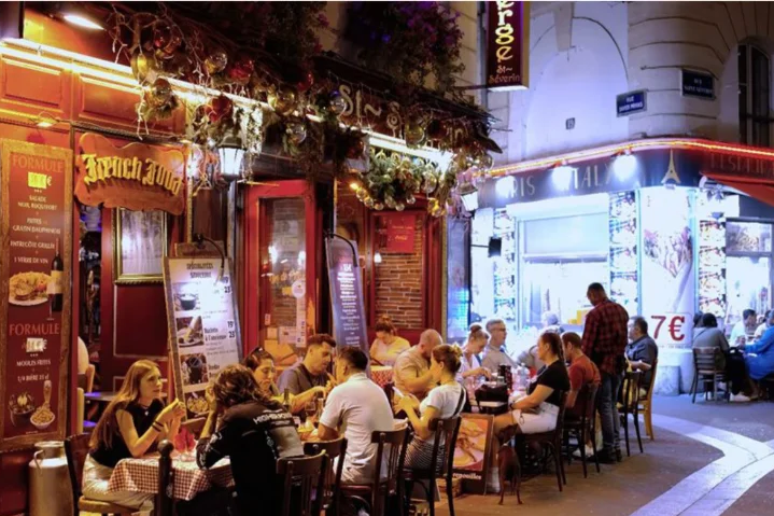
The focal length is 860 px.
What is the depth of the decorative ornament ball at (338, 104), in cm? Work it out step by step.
Endpoints: (338, 90), (338, 115)
Actual size ≈ 25.4 cm
Size in the image = 115 - 90 = 25 px
Depth = focal length * actual size / size in the image = 860 * 25.4 / 25 = 873.8 cm
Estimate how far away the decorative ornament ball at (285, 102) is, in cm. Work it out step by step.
Endpoints: (285, 88), (285, 113)
Actual size ≈ 24.6 cm
Size in the image = 113 - 88 = 25 px
Depth = focal length * actual size / size in the image = 860 * 24.6 / 25 = 846.2 cm
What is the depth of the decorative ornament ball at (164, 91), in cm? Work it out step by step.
Endpoints: (162, 77), (162, 104)
Actual size ≈ 21.4 cm
Size in the image = 104 - 77 = 27 px
Depth = focal length * actual size / size in the image = 860 * 21.4 / 27 = 681.6 cm
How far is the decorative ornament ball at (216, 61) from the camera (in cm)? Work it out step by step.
Endpoints: (204, 62), (227, 62)
Actual size ≈ 19.8 cm
Size in the image = 227 - 204 = 23 px
Depth = focal length * actual size / size in the image = 860 * 19.8 / 23 = 740.3 cm
